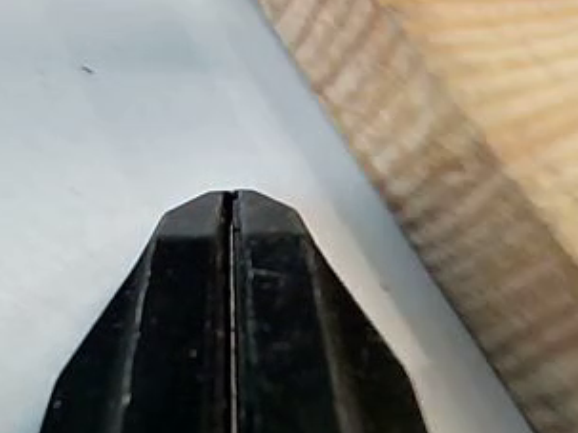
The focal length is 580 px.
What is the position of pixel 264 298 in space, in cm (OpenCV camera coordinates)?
(-0.3, 1.0, 7.2)

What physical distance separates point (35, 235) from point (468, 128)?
79mm

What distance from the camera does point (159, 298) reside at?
7.5 centimetres

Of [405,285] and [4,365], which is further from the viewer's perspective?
[405,285]

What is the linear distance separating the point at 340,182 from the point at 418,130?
1.8 centimetres

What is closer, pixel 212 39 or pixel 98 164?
pixel 98 164

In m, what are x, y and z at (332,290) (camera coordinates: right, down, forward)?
(0.005, 0.009, 0.074)

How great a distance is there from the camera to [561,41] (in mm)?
149

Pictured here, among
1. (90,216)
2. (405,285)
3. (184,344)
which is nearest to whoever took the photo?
(184,344)

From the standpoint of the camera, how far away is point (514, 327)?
0.114 meters

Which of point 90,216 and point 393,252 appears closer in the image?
point 90,216

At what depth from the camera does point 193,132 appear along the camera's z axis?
0.108 metres

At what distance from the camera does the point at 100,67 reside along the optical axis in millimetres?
105

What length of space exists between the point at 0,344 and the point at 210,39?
0.076 meters

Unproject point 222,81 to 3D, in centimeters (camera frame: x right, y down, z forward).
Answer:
(-1.4, -2.8, 11.8)

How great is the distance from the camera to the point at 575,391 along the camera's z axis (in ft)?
0.359

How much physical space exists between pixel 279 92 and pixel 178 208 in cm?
4.0

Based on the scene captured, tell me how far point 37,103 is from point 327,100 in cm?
6.3

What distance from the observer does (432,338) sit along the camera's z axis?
110mm

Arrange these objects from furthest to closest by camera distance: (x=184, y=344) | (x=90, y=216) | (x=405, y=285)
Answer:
1. (x=405, y=285)
2. (x=90, y=216)
3. (x=184, y=344)

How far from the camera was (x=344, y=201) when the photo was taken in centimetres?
11.7

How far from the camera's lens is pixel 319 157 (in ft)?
0.394
